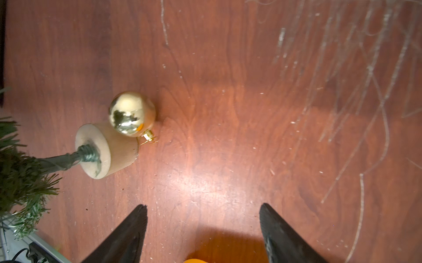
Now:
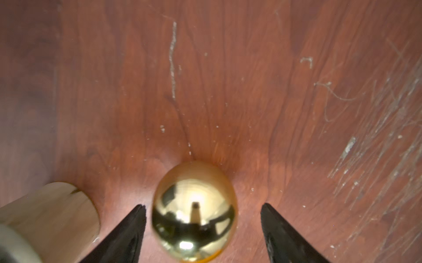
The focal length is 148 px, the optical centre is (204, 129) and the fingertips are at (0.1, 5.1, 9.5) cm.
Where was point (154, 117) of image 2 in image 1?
[159, 60]
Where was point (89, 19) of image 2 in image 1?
[122, 16]
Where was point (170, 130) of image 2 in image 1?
[168, 65]
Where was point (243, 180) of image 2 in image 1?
[216, 86]
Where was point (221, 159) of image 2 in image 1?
[199, 74]
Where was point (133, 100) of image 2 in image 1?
[147, 54]
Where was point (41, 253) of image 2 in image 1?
[107, 139]
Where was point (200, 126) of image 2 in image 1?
[184, 56]
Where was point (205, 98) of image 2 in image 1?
[184, 38]
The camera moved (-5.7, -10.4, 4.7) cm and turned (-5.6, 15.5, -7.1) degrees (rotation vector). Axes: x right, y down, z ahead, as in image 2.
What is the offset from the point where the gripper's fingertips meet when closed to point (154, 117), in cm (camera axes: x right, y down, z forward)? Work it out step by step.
Same point in image 1: (159, 60)
Lens distortion: small, but non-square pixels can throw off triangulation
Estimated depth ≈ 11.9 cm
Right of the camera = (x − centre x) × depth / focal length = (154 − 204) × 11.9 / 148 = -4.0 cm
Down from the camera = (y − centre y) × depth / focal length = (117 − 129) × 11.9 / 148 = -1.0 cm
Offset = (right, down, depth) − fingertips = (-4.0, -1.0, 11.9) − (0.1, 5.1, 9.5) = (-4.1, -6.1, 2.4) cm
Would closing now pinch that exact spot? no
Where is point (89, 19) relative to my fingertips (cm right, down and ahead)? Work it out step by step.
Same point in image 1: (122, 16)
Lens distortion: small, but non-square pixels can throw off triangulation
Estimated depth ≈ 10.8 cm
Right of the camera ≈ -8.4 cm
Down from the camera ≈ -7.5 cm
Offset = (right, down, depth) − fingertips = (-8.4, -7.5, 10.8) − (0.1, 5.1, 9.5) = (-8.5, -12.6, 1.3) cm
Would closing now pinch that exact spot? no
